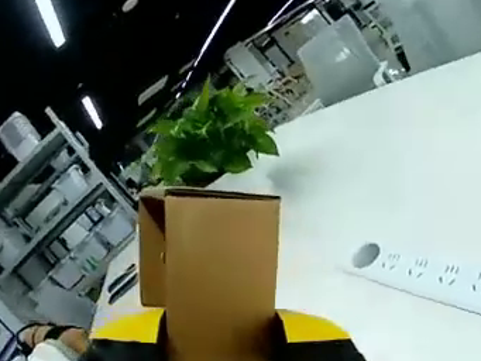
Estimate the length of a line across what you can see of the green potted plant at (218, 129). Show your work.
Real size ≈ 26.3 cm
Edge pixels: (156, 143), (263, 120)
Apparent size = √((263 - 156)² + (143 - 120)²) = 109 px
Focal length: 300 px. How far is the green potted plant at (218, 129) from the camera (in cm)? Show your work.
Depth = focal length × real size / apparent size = 300 × 26.3 / 109 = 72.4 cm
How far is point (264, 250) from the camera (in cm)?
9.9
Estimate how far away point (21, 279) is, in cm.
250.9
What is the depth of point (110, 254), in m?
2.343
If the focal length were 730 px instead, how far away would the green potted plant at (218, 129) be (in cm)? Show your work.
Depth = focal length × real size / apparent size = 730 × 26.3 / 109 = 176.1 cm
